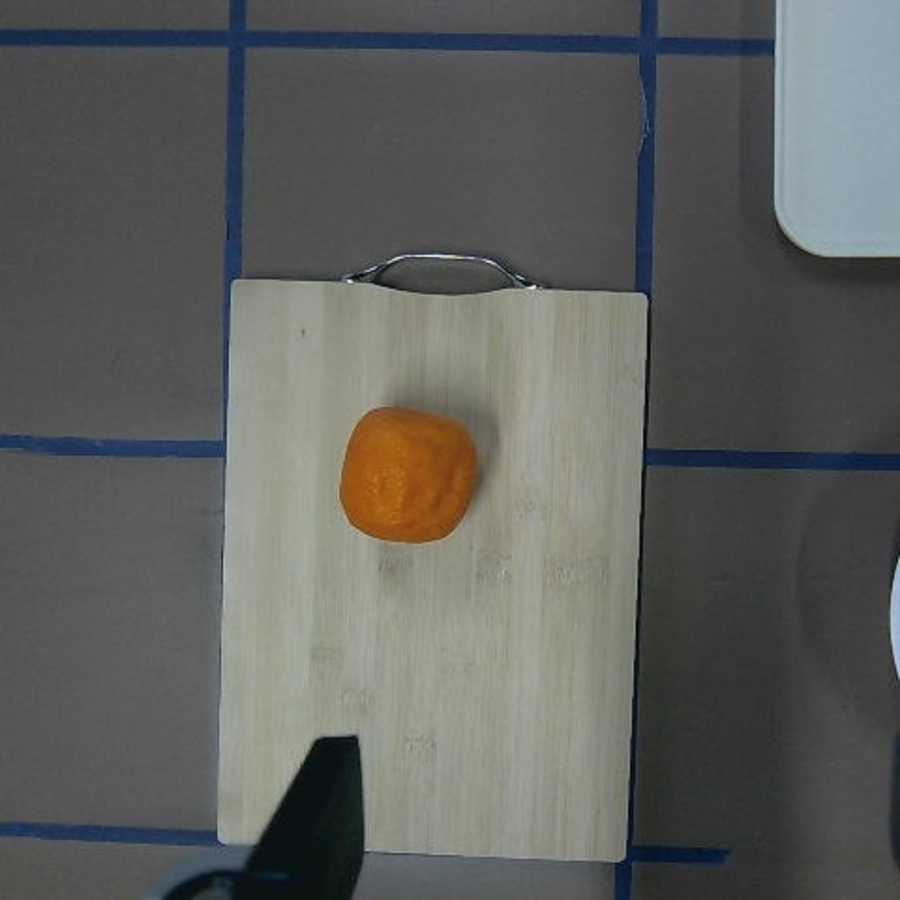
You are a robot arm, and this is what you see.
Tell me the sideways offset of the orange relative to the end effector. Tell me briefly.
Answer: Roughly 8.4 centimeters to the left for the orange.
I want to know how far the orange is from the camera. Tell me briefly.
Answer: It's about 44.2 centimeters away.
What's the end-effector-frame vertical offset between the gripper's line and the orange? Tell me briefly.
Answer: You need 1.4 centimeters up.
